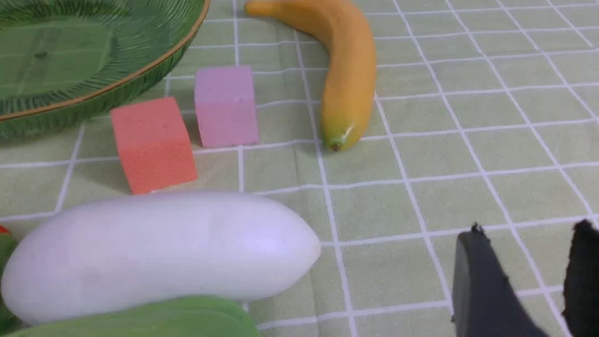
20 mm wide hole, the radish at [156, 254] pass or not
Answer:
no
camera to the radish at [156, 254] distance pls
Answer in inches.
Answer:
7.7 in from the camera.
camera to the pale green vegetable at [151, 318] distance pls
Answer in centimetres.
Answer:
Somewhere near 19.6 cm.
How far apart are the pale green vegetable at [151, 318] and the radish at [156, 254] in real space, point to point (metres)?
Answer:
Looks like 0.025 m.
